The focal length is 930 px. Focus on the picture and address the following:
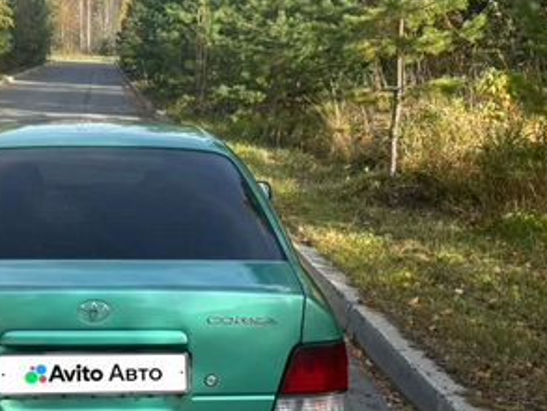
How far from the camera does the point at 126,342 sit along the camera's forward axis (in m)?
2.85

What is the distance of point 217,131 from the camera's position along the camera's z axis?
20.1 m

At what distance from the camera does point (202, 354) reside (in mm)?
2915

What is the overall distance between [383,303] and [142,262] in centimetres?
384

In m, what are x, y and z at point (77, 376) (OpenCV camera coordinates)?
(-0.61, 0.53, 2.83)

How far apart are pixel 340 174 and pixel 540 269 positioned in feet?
19.7

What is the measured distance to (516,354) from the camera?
226 inches

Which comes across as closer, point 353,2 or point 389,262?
point 389,262

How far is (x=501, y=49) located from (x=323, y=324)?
14482mm

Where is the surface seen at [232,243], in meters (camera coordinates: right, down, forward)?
(-0.15, 0.14, 3.40)

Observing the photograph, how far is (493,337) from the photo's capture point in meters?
6.01

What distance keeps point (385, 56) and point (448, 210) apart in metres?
2.73

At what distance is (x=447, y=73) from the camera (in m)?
15.7

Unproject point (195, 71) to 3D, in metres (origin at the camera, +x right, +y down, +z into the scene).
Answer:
(-2.15, -3.64, 25.27)

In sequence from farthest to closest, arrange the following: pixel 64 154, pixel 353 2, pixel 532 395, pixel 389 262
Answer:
pixel 353 2 > pixel 389 262 > pixel 532 395 > pixel 64 154

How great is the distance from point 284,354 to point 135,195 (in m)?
0.97

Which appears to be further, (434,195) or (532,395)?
(434,195)

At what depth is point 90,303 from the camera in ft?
9.27

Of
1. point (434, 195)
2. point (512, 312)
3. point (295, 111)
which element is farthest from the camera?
point (295, 111)

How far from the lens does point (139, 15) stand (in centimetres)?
3572

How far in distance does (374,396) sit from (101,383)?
2.80m

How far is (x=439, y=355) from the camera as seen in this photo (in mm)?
5645

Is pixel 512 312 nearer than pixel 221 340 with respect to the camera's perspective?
No
